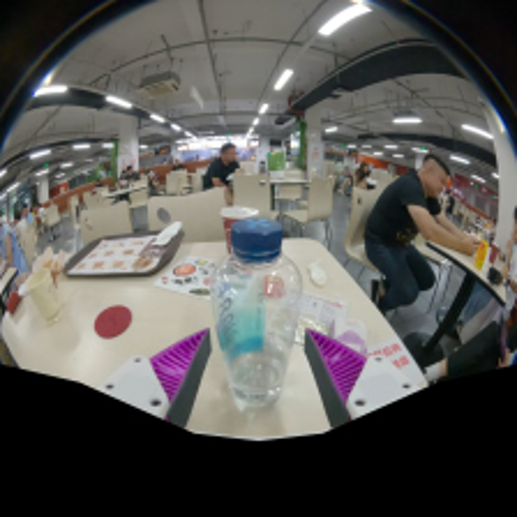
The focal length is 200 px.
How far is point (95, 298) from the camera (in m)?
0.33
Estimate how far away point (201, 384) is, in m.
0.21
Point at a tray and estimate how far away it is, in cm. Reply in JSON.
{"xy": [174, 243], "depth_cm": 52.8}
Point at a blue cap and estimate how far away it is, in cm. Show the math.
Position in the image: (255, 241)
Edge pixels: (231, 241), (280, 241)
Size in pixels = 280 - 231 = 49 px
True size ≈ 2.8 cm
Depth = focal length · true size / size in pixels = 200 · 2.8 / 49 = 11.4 cm
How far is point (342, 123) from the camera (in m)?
5.98
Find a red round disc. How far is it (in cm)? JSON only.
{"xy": [111, 321], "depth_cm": 28.4}
